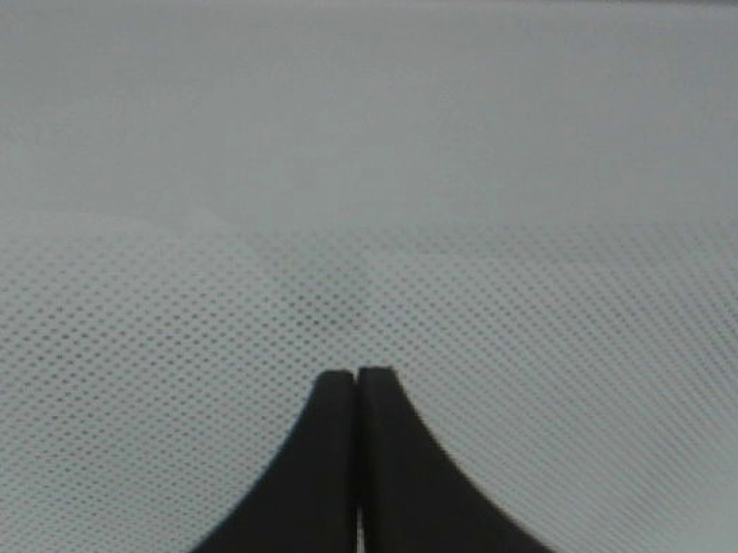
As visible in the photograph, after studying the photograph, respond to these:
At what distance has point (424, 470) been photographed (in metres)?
0.086

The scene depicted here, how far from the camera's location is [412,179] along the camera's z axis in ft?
0.624

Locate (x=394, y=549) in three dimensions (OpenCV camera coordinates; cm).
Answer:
(0.2, 2.7, 7.0)

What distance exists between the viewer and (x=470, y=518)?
0.249 feet

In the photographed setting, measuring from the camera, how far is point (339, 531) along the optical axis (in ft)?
0.243

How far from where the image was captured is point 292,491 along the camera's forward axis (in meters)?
0.082

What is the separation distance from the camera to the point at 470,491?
8.2 cm

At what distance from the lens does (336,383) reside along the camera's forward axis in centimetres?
11.2

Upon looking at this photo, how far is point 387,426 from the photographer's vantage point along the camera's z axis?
0.317 feet

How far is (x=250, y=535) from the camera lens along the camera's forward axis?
73 mm
